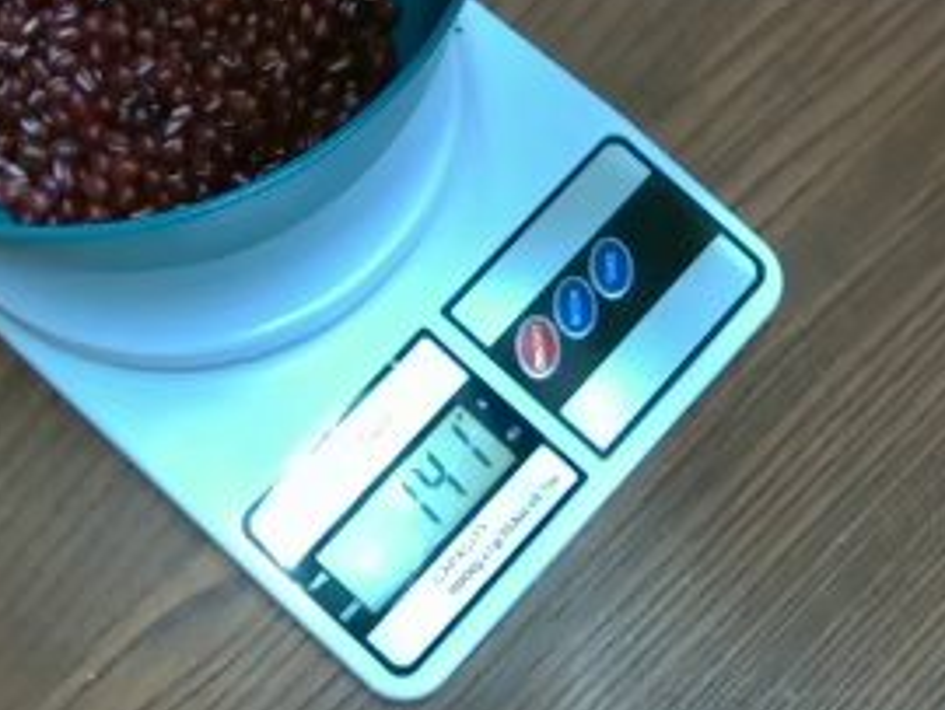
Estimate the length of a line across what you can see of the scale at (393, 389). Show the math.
Actual span ~ 15.0 cm
Opposite edges: (162, 487), (553, 63)
Span in pixels = sqrt((553 - 162)**2 + (487 - 63)**2) = 577 px
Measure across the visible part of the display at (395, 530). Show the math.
Actual span ~ 5.2 cm
Opposite edges: (344, 587), (488, 429)
Span in pixels = sqrt((488 - 344)**2 + (587 - 429)**2) = 214 px
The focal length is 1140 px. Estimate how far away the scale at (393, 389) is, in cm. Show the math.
Depth = focal length * actual span / span in pixels = 1140 * 15.0 / 577 = 29.6 cm
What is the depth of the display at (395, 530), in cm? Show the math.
Depth = focal length * actual span / span in pixels = 1140 * 5.2 / 214 = 27.7 cm
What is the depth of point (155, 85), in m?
0.266
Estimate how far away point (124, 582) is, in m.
0.293
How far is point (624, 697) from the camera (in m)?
0.283
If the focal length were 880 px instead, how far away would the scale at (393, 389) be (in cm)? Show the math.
Depth = focal length * actual span / span in pixels = 880 * 15.0 / 577 = 22.9 cm
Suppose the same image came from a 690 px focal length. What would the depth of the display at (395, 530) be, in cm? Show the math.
Depth = focal length * actual span / span in pixels = 690 * 5.2 / 214 = 16.8 cm
